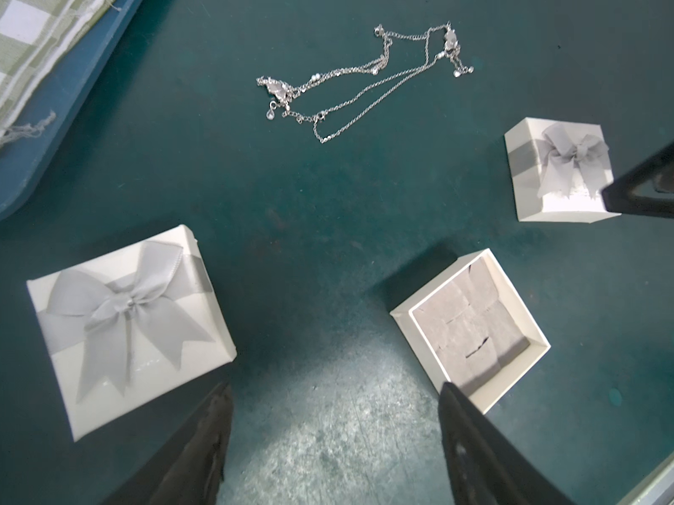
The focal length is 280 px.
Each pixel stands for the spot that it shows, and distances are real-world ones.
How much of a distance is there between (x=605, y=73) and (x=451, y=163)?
0.219 metres

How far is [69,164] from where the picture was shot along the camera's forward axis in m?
0.177

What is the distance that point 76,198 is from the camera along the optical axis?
175 mm

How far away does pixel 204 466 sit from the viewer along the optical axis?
0.263ft

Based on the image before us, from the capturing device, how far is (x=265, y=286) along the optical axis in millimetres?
188

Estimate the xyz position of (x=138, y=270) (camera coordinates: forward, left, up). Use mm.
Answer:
(140, 99, -8)

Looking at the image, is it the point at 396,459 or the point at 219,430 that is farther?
the point at 396,459

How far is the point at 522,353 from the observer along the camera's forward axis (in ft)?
0.642

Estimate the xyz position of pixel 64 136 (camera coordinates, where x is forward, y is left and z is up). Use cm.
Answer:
(17.4, 17.2, 6.9)

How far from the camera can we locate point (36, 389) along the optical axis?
15.5 cm

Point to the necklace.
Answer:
[365, 81]

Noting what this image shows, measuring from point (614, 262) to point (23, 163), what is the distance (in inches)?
17.26

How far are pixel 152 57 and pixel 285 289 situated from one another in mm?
185

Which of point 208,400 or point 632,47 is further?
point 632,47

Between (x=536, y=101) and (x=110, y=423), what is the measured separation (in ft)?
1.312

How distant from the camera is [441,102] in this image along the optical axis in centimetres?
24.4

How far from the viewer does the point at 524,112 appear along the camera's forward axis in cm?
26.0

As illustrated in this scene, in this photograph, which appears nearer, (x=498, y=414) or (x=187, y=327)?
(x=187, y=327)
